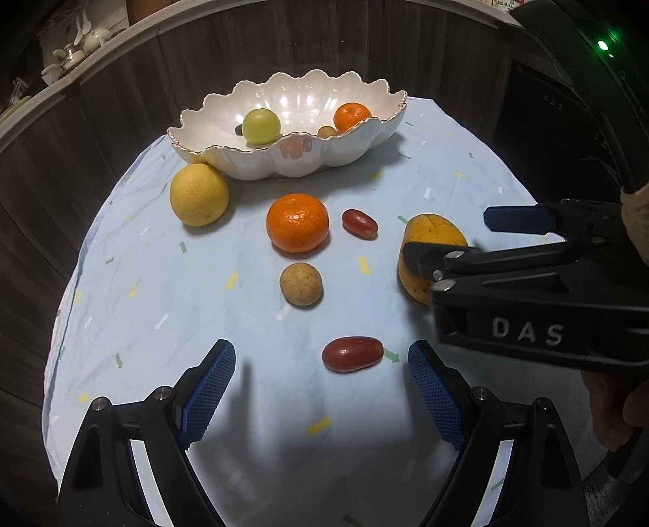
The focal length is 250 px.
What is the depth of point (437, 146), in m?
0.266
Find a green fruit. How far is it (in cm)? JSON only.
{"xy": [262, 126], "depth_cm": 24.9}
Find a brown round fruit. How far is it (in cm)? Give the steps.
Location: (301, 283)
Opposite edges: (294, 263), (308, 306)
Size in the image = sqrt((308 - 294)^2 + (306 - 263)^2) = 45 px
True size ≈ 2.8 cm
Distance = focal length * true size / size in the image = 250 * 2.8 / 45 = 15.6 cm
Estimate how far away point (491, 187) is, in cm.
21.7
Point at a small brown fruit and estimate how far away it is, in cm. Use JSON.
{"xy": [327, 131], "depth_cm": 25.0}
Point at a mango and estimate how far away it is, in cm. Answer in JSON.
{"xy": [430, 233], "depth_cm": 14.7}
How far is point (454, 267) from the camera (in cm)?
8.4
